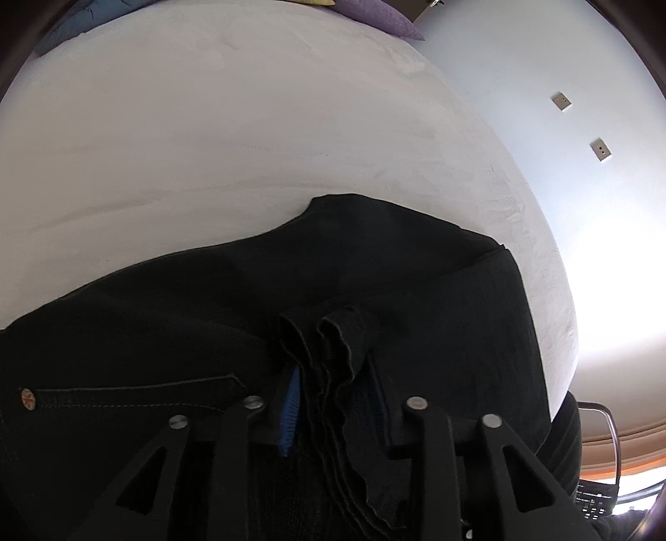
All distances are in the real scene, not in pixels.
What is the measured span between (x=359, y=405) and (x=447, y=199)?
22.7cm

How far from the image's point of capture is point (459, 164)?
0.292 meters

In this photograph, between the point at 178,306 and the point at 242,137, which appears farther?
the point at 242,137

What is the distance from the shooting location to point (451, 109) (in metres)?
0.385

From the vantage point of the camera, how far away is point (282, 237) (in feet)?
0.451

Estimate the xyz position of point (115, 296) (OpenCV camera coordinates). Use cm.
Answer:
(-10.8, 0.6, 9.3)

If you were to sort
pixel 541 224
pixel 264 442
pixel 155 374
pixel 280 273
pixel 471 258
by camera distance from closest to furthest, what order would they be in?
pixel 264 442 < pixel 155 374 < pixel 280 273 < pixel 471 258 < pixel 541 224

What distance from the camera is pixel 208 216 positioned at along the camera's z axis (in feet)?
0.425

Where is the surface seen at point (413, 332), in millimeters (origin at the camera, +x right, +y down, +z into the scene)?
(45, 28, 142)

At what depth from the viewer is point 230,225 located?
134mm

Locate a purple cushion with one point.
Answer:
(383,21)

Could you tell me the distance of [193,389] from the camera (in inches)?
3.75

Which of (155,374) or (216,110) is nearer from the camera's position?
(155,374)

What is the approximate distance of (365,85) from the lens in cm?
25.8

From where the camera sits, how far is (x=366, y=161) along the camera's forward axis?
8.04 inches

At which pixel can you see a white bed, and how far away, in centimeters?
[207,124], 14.4 centimeters

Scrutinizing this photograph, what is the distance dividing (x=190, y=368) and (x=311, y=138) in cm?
18.2

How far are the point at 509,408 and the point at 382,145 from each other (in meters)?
0.268

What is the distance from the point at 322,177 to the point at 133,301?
14.6 centimetres
